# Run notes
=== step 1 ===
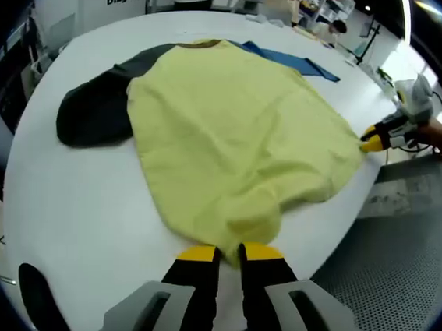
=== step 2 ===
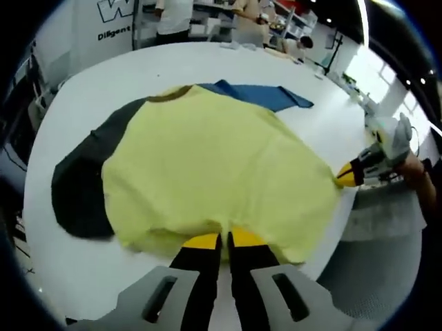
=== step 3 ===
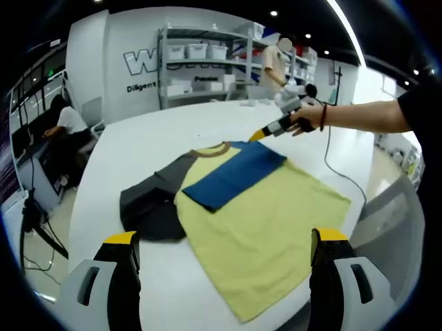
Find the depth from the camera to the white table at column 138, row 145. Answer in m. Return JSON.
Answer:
{"value_m": 0.501}
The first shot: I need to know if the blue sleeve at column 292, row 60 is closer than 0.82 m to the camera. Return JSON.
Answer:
{"value": true}
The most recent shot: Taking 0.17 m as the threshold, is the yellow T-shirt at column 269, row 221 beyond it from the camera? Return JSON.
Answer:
{"value": true}
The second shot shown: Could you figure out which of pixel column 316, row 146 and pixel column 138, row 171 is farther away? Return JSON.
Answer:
{"value": "pixel column 316, row 146"}
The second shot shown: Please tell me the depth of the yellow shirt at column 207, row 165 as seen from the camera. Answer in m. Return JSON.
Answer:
{"value_m": 0.205}
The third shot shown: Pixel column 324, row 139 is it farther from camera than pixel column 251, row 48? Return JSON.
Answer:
{"value": false}
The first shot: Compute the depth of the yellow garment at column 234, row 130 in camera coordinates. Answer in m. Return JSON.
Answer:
{"value_m": 0.189}
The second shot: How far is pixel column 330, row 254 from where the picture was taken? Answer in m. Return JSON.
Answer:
{"value_m": 0.155}
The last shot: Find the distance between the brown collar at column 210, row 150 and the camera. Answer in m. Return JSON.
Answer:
{"value_m": 0.463}
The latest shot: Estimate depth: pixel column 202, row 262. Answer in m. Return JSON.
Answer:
{"value_m": 0.188}
